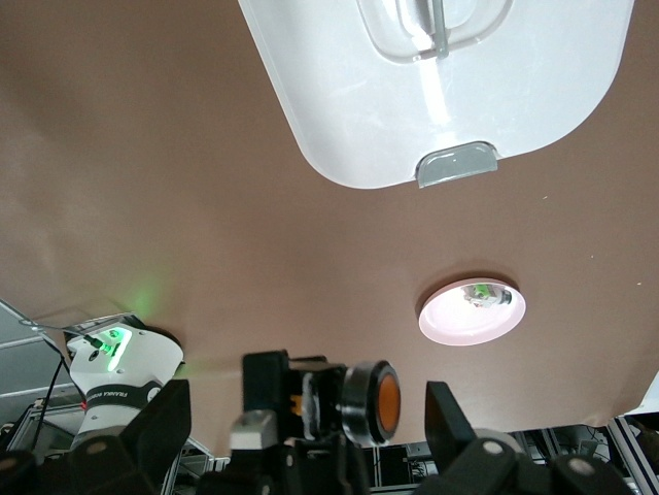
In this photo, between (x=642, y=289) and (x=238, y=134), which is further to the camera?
(x=642, y=289)

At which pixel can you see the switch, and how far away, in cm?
[376, 400], 29.3 cm

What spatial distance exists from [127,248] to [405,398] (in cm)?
71.0

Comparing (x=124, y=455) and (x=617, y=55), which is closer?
(x=124, y=455)

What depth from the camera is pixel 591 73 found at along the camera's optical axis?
0.275m

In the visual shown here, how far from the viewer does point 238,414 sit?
3.351 feet

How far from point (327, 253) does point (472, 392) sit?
58.3 centimetres

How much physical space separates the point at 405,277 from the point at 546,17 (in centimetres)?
44.6

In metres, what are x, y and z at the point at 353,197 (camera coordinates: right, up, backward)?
(0.028, 0.073, -0.537)

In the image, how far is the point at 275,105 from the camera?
0.445 meters

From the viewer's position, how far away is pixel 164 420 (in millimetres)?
128

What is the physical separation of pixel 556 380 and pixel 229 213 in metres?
0.824

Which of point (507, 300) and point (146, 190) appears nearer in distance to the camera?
point (146, 190)

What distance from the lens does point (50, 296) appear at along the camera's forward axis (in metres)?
0.681

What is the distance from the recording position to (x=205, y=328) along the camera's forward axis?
75.2 cm

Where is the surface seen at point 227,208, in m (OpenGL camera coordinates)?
(-0.146, 0.059, -0.549)

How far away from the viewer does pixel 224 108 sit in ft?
1.471

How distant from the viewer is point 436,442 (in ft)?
0.449
